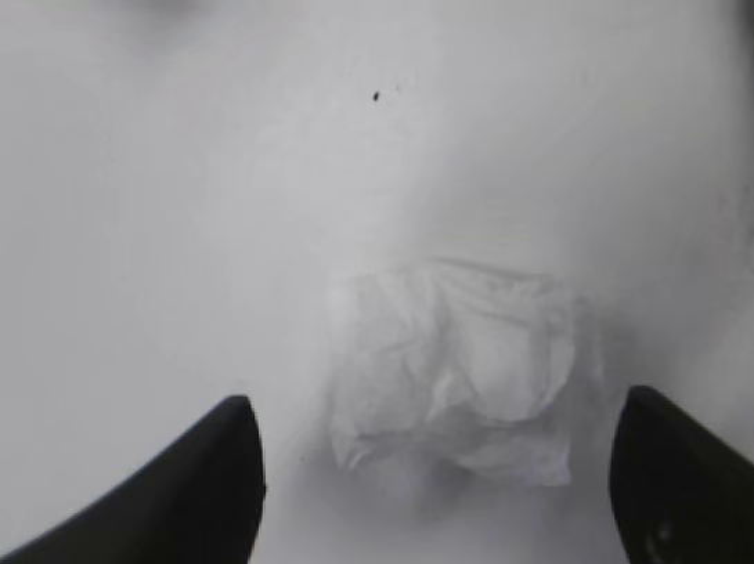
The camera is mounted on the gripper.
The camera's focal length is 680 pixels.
**Is the wad at pixel <455, 367> positioned less than 68 mm from the arm's fingertips? True or false?**
True

